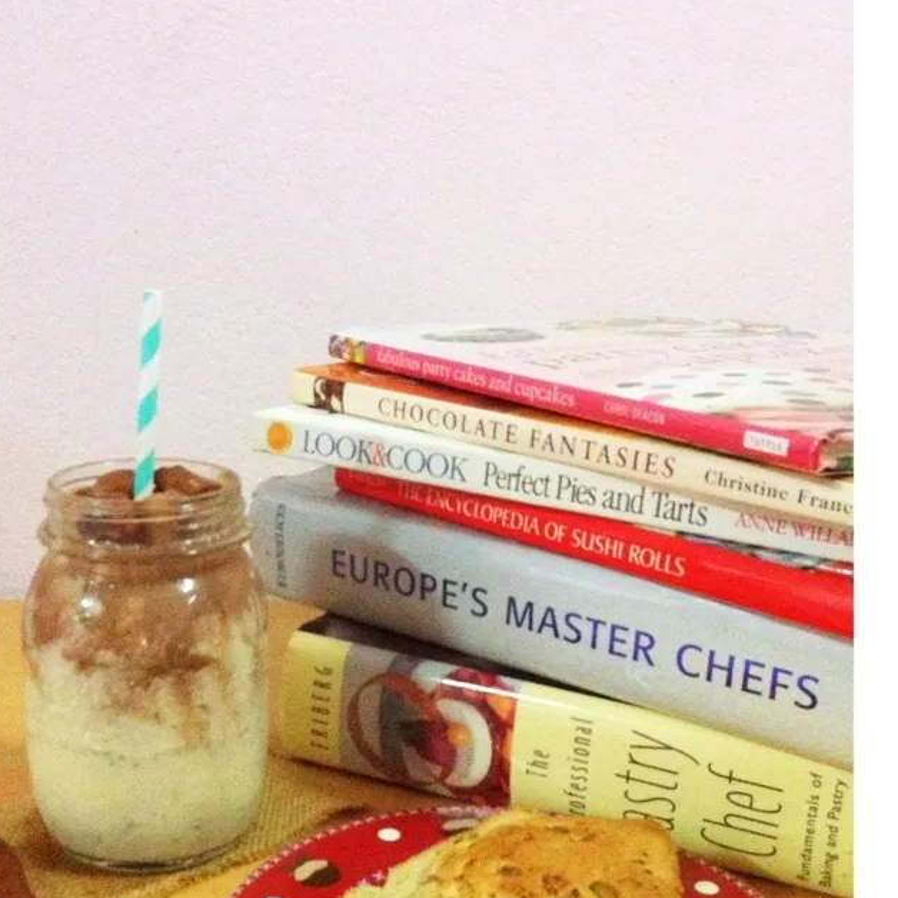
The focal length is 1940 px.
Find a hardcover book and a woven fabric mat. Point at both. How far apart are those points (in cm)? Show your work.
Hardcover book: at (528, 481), depth ≈ 73.5 cm
Woven fabric mat: at (103, 888), depth ≈ 69.6 cm
Offset across the image ≈ 21.5 cm
Depth offset = 73.5 - 69.6 = 3.9 cm
Straight-line distance = sqrt(offset across the image^2 + depth offset^2) = sqrt(21.5^2 + 3.9^2) = 21.9 cm
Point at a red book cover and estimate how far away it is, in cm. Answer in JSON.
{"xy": [647, 381], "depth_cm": 73.2}
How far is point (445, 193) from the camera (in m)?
0.902
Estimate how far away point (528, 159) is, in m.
0.893
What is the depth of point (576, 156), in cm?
89.1
